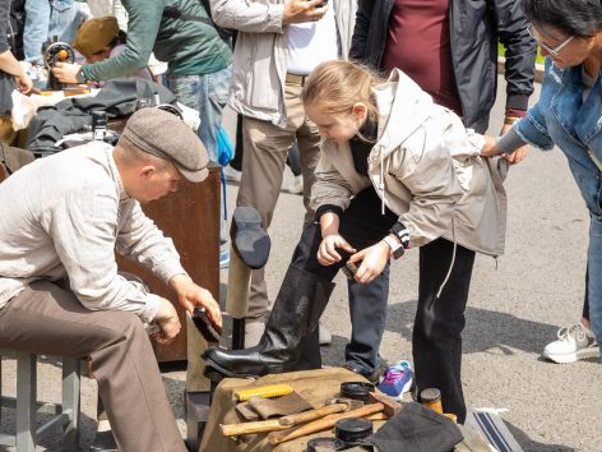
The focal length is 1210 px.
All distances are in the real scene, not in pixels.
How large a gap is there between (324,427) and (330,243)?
710 millimetres

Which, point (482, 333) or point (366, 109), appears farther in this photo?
point (482, 333)

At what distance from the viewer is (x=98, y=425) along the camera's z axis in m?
4.50

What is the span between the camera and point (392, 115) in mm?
4122

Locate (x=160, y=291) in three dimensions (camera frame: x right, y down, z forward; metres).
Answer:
(-0.61, 0.29, 5.28)

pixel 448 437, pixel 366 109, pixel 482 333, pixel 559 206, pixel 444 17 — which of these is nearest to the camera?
pixel 448 437

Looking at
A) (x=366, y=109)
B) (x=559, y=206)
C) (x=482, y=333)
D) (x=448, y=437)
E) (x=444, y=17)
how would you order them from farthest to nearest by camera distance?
(x=559, y=206) > (x=482, y=333) > (x=444, y=17) > (x=366, y=109) > (x=448, y=437)

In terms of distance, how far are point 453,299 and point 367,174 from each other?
0.55 meters

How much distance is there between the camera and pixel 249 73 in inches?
219

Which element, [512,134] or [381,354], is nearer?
[512,134]

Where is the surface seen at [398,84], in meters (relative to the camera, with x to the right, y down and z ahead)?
(0.34, -0.49, 4.23)

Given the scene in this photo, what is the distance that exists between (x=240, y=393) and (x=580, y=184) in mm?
1322

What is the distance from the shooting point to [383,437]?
346 cm

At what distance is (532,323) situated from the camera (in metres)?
6.19

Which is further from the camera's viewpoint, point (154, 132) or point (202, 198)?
point (202, 198)

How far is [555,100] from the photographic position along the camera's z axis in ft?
13.0

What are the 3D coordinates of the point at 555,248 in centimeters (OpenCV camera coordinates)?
(156, 14, 750)

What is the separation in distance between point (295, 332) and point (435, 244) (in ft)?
1.94

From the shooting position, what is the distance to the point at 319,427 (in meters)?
3.70

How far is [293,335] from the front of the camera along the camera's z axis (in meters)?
4.33

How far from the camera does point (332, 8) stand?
563 centimetres

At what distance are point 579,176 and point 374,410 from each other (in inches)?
41.0

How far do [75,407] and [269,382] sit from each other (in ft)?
3.03
